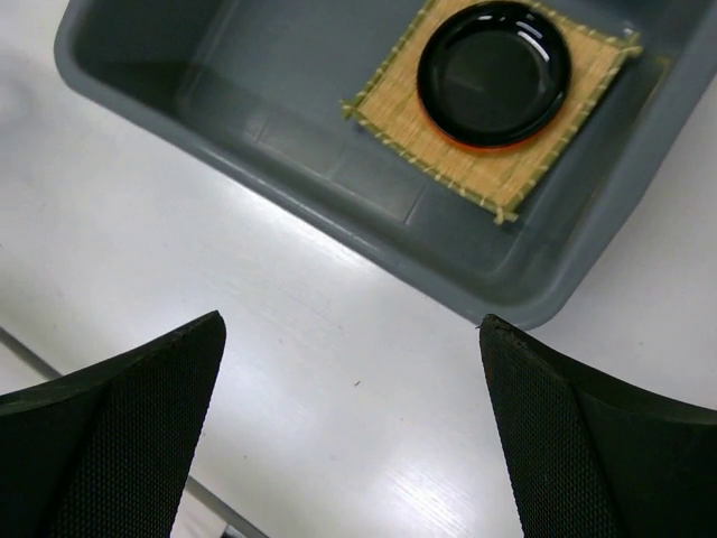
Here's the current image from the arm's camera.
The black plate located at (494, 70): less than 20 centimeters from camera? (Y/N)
N

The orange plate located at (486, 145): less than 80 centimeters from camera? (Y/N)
Y

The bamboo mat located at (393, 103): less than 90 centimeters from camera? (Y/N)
Y

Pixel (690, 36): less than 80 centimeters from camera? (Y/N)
Y

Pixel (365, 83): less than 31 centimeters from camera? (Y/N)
N

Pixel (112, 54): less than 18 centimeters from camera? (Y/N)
N

